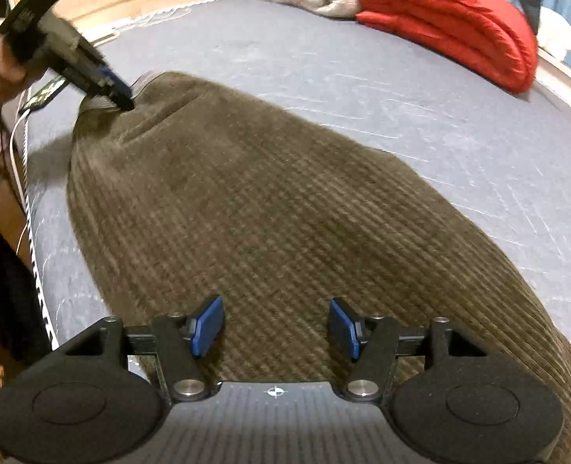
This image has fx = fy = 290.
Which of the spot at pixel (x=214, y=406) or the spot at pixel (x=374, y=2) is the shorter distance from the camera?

spot at pixel (x=214, y=406)

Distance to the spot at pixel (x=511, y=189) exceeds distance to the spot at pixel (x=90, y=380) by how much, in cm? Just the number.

25.0

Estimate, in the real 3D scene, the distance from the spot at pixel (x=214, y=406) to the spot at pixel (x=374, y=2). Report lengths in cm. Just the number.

103.2

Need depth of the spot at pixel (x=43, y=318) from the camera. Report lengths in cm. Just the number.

18.0

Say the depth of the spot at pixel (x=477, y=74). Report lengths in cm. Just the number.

58.5

